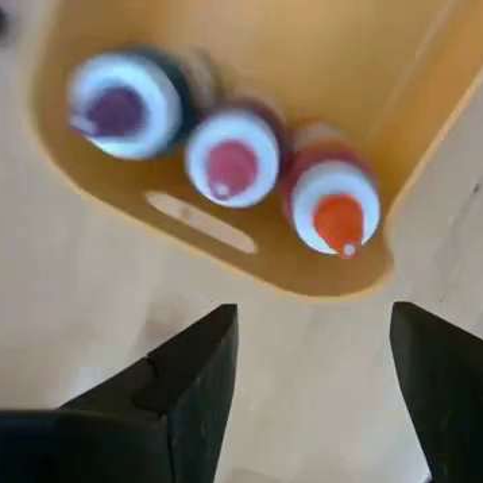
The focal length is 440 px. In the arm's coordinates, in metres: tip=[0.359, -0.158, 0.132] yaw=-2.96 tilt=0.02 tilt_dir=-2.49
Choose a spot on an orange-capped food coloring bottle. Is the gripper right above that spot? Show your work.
Orange-capped food coloring bottle: at (327, 184)
Going straight down, the gripper lands at: (293, 199)
Error right in the picture ≈ 0.006 m
Error up in the picture ≈ 0.028 m
Picture right, in the arm's axes = (cos(yaw), sin(yaw)) = (cos(-2.96), sin(-2.96)) = (-0.984, -0.181)
Picture up, in the arm's axes = (-sin(yaw), cos(yaw)) = (0.181, -0.984)
Move = error right * picture right + error up * picture up = 0.006 * (-0.984, -0.181) + 0.028 * (0.181, -0.984) = (-0.001, -0.029) m
New position = tip + move = (0.359, -0.158) + (-0.001, -0.029) = (0.358, -0.187) m
Distance to move = sqrt((-0.001)^2 + (-0.029)^2) = 0.029 m
Lined up (within 0.02 m)? 0.029 >= 0.02, so no
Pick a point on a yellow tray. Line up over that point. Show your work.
Yellow tray: at (373, 65)
Going straight down, the gripper lands at: (293, 199)
Error right in the picture ≈ 0.038 m
Error up in the picture ≈ 0.067 m
Picture right, in the arm's axes = (cos(yaw), sin(yaw)) = (cos(-2.96), sin(-2.96)) = (-0.984, -0.181)
Picture up, in the arm's axes = (-sin(yaw), cos(yaw)) = (0.181, -0.984)
Move = error right * picture right + error up * picture up = 0.038 * (-0.984, -0.181) + 0.067 * (0.181, -0.984) = (-0.025, -0.073) m
New position = tip + move = (0.359, -0.158) + (-0.025, -0.073) = (0.334, -0.231) m
Distance to move = sqrt((-0.025)^2 + (-0.073)^2) = 0.077 m
Lined up before moving (within 0.02 m)? 0.077 >= 0.02, so no
